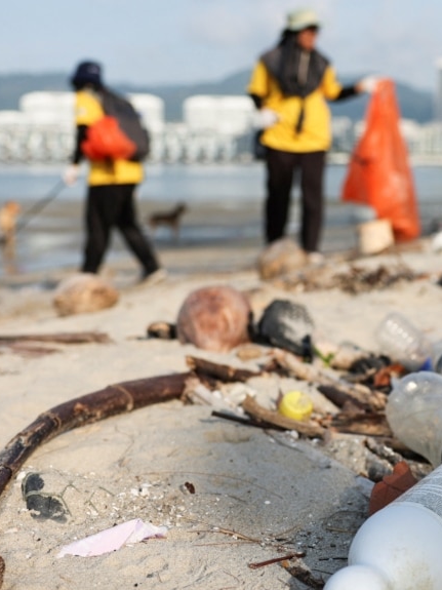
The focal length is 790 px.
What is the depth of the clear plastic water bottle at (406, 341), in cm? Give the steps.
Opposite edges: (380, 322), (430, 367)
Actual size ~ 29.9 cm
Size in the image = sqrt((430 - 380)**2 + (367 - 322)**2) = 67 px
Depth = focal length * actual size / size in the image = 790 * 29.9 / 67 = 352.6 cm
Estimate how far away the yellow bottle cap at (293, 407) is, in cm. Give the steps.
Opposite edges: (277, 405), (313, 405)
Actual size ~ 12.5 cm
Size in the image = 313 - 277 = 36 px
Depth = focal length * actual size / size in the image = 790 * 12.5 / 36 = 274.3 cm
